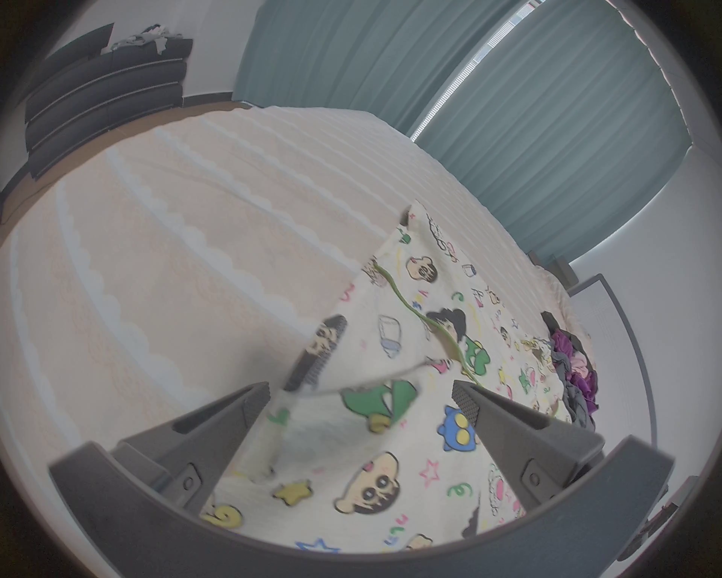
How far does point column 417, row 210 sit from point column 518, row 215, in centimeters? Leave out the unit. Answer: 157.9
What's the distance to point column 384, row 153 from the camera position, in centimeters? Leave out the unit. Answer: 45.7
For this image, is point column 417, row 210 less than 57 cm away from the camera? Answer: Yep
